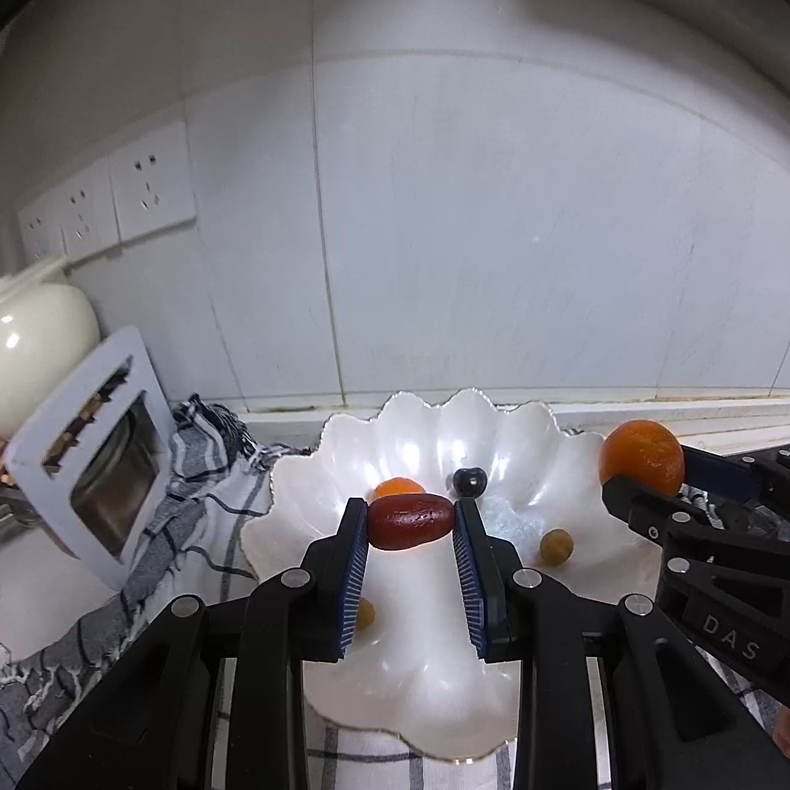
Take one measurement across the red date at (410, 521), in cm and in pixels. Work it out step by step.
Physical size ≈ 1.7 cm
Opposite edges: (409, 494), (411, 547)
Size in the image = √((411 - 409)² + (547 - 494)²) = 53 px
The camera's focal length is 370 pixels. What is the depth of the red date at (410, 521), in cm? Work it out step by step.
Depth = focal length · physical size / size in the image = 370 · 1.7 / 53 = 11.9 cm
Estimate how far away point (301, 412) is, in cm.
35.4
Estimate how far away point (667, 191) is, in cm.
22.3
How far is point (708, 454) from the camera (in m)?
0.133
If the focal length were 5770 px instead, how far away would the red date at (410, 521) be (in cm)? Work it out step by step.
Depth = focal length · physical size / size in the image = 5770 · 1.7 / 53 = 185.1 cm
